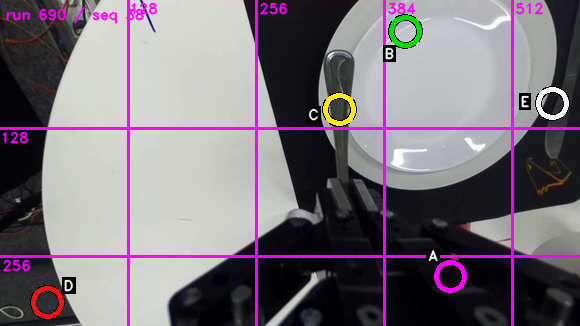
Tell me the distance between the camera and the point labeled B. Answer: approx. 318mm
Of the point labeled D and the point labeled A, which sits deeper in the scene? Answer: the point labeled D
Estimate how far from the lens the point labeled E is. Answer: approx. 355mm
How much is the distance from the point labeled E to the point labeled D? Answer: approx. 2188mm
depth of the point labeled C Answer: approx. 184mm
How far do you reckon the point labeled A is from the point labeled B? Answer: approx. 297mm
